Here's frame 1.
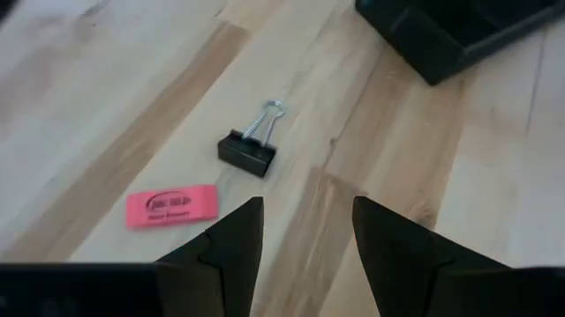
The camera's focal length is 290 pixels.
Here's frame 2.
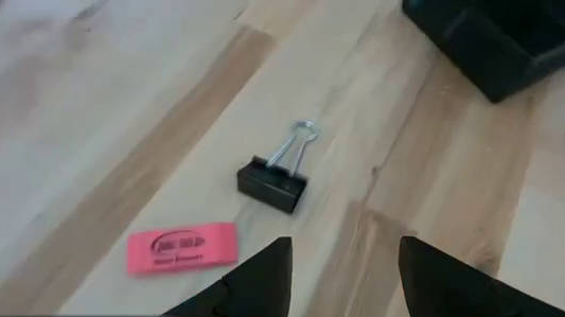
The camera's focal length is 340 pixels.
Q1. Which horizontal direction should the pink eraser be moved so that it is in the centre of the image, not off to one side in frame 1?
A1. Right

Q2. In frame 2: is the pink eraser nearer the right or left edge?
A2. Left

